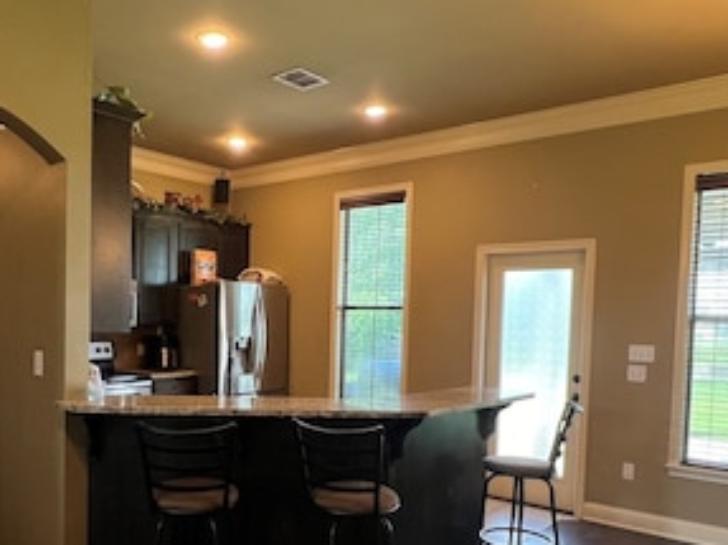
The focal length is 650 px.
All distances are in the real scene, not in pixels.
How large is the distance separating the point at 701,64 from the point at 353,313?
125 inches

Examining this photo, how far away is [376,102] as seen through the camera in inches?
193

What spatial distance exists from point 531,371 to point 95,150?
3528mm

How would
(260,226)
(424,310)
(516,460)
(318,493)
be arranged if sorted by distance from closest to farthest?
(318,493)
(516,460)
(424,310)
(260,226)

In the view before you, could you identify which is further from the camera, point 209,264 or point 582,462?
point 209,264

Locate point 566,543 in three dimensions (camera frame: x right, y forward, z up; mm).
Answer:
(1313, 4242, -1809)

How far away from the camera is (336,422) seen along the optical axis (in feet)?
9.73

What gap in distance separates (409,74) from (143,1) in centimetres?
172

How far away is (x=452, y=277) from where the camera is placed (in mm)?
5547

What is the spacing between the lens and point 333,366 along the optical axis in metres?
6.08

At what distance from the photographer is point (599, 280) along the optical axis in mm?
4892

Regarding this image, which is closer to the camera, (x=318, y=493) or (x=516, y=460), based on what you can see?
(x=318, y=493)

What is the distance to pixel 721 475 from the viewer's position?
4.34 meters

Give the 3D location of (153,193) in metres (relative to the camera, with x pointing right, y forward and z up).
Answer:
(-2.07, 6.29, 0.72)

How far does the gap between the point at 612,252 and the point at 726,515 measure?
1.89 m

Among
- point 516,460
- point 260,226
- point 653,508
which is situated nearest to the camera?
point 516,460

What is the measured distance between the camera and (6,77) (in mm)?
2646

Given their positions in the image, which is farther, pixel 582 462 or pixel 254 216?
pixel 254 216

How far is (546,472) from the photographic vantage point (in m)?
3.41

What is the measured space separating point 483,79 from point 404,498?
273cm

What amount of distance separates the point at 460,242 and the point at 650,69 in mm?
1786

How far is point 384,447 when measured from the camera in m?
2.84

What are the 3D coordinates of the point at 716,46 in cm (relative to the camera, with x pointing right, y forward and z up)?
(192, 406, 120)
